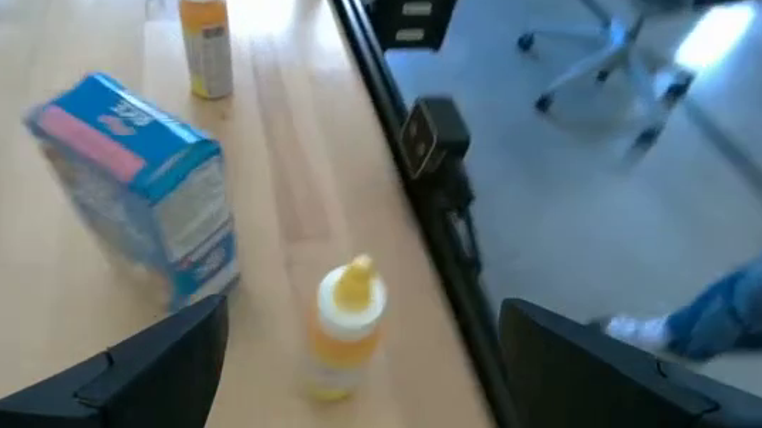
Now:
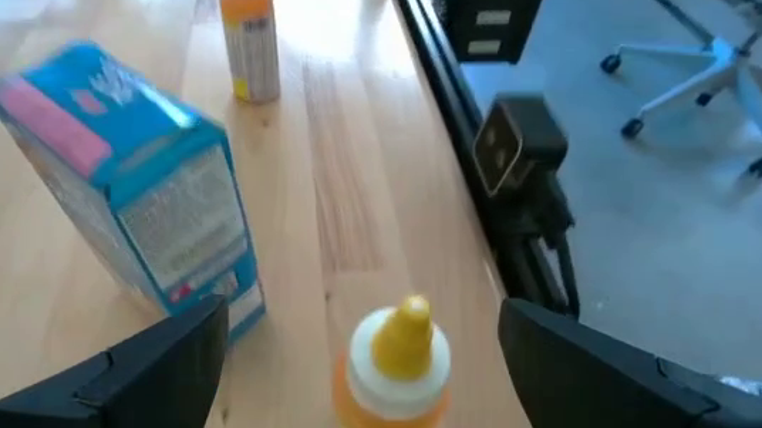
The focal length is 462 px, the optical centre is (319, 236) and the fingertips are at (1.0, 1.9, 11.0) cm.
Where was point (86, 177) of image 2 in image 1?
[125, 184]
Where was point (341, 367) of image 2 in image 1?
[311, 311]
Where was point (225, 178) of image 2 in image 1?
[217, 178]
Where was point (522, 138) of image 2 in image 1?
[436, 134]
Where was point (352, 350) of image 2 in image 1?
[320, 297]
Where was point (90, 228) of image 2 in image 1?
[103, 218]
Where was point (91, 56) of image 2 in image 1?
[109, 88]
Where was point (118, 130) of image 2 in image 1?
[145, 147]
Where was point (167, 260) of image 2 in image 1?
[177, 243]
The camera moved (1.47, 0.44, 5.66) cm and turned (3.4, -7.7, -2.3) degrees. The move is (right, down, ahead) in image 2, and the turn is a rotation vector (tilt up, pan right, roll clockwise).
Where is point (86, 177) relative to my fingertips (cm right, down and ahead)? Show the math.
In image 1: (125, 184)
Lens distortion: small
Corrected for the turn = (125, 184) rotated by (-3.4, 7.7, 2.3) degrees = (197, 207)
Parallax in x = 197 - 86 = 111 px
Pixels from centre = 197 - 319 = -122 px
Depth = (focal length * move right - pixels from centre * move ahead) / parallax = (462 * 1.47 - (-122) * 5.66) / 111 = (679.14 - (-690.52)) / 111 = 1369.66 / 111 = 12.3 cm
Right of the camera = (x - centre x) * depth / focal length = (86 - 319) * 12.3 / 462 = -6.2 cm
Down from the camera = (y - centre y) * depth / focal length = (177 - 236) * 12.3 / 462 = -1.6 cm
Offset = (right, down, depth) - fingertips = (-6.2, -1.6, 12.3) - (1.0, 1.9, 11.0) = (-7.2, -3.5, 1.3) cm
Would the fingertips close on that exact spot? no
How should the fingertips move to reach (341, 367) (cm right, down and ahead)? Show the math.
In image 1: (311, 311)
Lens distortion: small
Corrected for the turn = (311, 311) rotated by (-3.4, 7.7, 2.3) degrees = (370, 341)
Parallax in x = 370 - 341 = 29 px
Pixels from centre = 370 - 319 = 51 px
Depth = (focal length * move right - pixels from centre * move ahead) / parallax = (462 * 1.47 - 51 * 5.66) / 29 = (679.14 - 288.66) / 29 = 390.48 / 29 = 13.5 cm
Right of the camera = (x - centre x) * depth / focal length = (341 - 319) * 13.5 / 462 = 0.6 cm
Down from the camera = (y - centre y) * depth / focal length = (367 - 236) * 13.5 / 462 = 3.8 cm
Offset = (right, down, depth) - fingertips = (0.6, 3.8, 13.5) - (1.0, 1.9, 11.0) = (-0.4, 1.9, 2.5) cm
Would the fingertips close on that exact spot? no
